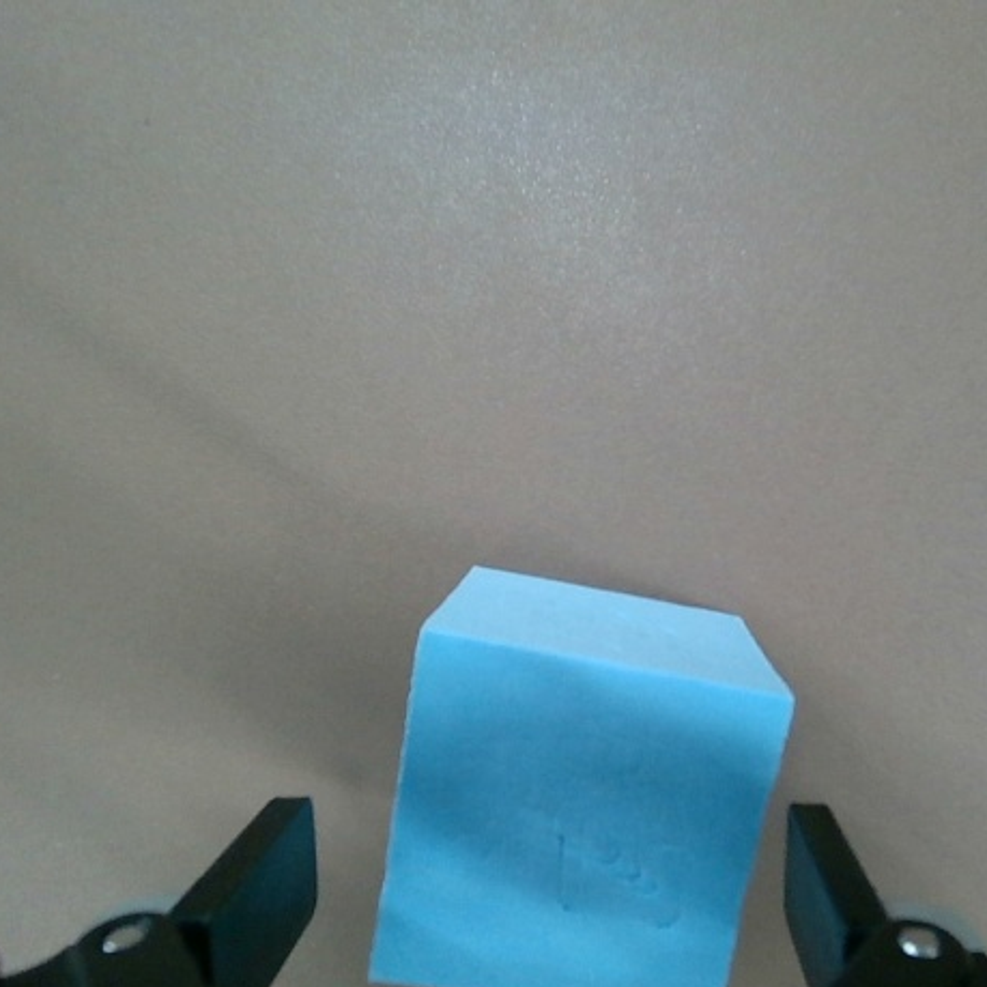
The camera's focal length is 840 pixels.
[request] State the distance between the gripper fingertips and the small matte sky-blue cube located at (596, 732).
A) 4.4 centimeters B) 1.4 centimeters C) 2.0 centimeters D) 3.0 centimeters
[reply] A) 4.4 centimeters
